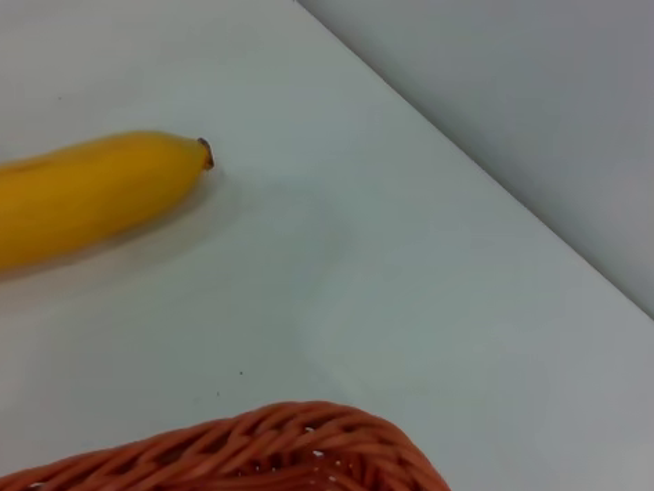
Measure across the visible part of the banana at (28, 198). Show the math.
True size ≈ 4.0 cm
Edge pixels: (22, 160), (40, 264)
Size in pixels = √((40 - 22)² + (264 - 160)²) = 106 px
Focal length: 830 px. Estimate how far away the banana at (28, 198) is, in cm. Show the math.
Distance = focal length · true size / size in pixels = 830 · 4.0 / 106 = 31.3 cm
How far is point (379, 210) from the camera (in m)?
0.373
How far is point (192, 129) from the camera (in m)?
0.385
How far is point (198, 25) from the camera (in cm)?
42.1
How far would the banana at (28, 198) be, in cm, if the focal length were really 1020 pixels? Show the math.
Distance = focal length · true size / size in pixels = 1020 · 4.0 / 106 = 38.5 cm
